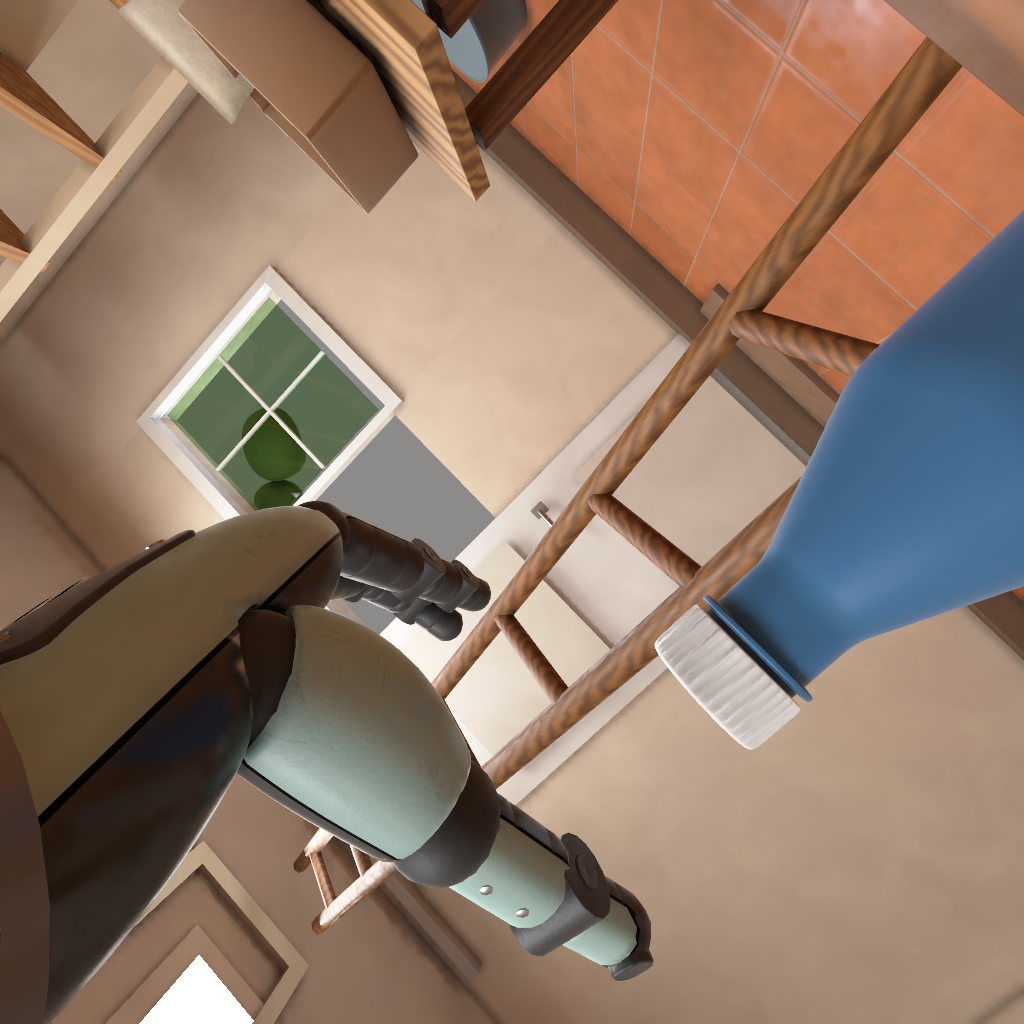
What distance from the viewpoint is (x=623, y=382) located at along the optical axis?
229.6cm

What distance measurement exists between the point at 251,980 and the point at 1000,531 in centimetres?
254.9

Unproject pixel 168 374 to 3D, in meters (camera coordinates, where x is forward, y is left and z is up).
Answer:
(2.616, 1.656, 0.663)

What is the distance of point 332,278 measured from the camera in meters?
2.479

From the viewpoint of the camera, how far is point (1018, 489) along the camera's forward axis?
0.339 feet

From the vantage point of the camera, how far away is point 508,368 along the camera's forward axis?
2.368m

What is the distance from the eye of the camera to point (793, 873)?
2243 mm

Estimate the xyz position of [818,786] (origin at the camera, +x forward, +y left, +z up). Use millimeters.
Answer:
(2220, -1254, -1123)

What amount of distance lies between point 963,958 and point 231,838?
294.9 cm

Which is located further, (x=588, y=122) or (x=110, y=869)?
(x=588, y=122)

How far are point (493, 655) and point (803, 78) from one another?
6.750ft

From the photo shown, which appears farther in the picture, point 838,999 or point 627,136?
point 838,999

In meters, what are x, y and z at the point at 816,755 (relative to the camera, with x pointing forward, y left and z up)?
(2.219, -1.245, -0.995)

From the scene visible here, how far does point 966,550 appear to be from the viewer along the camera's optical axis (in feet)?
0.359

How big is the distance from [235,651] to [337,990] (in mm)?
2717

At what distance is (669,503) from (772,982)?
6.722 feet

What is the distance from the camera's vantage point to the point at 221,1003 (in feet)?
5.611

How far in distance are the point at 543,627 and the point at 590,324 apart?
4.285 feet

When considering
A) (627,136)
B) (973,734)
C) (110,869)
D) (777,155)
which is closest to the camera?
(110,869)

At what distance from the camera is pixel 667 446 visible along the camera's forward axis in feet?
7.277

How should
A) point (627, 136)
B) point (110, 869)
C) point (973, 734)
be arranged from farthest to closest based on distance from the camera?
1. point (973, 734)
2. point (627, 136)
3. point (110, 869)

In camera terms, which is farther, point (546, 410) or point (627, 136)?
point (546, 410)

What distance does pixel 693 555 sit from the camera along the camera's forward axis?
2213 mm
